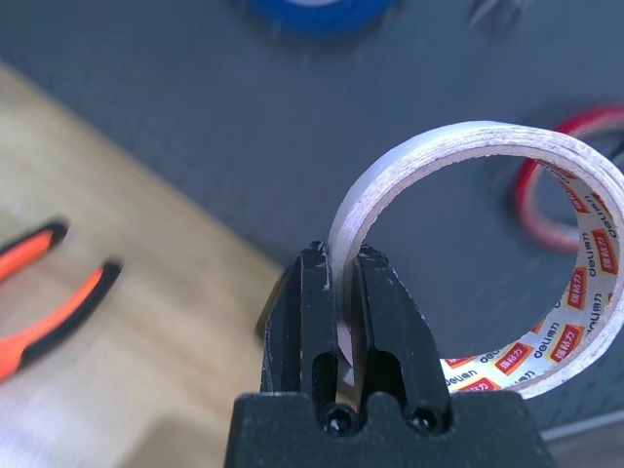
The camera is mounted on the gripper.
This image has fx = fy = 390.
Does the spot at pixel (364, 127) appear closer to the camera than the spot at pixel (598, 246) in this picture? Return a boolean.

false

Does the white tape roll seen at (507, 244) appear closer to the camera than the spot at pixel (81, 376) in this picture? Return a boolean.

false

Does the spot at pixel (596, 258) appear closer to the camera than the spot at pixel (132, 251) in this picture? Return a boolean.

true

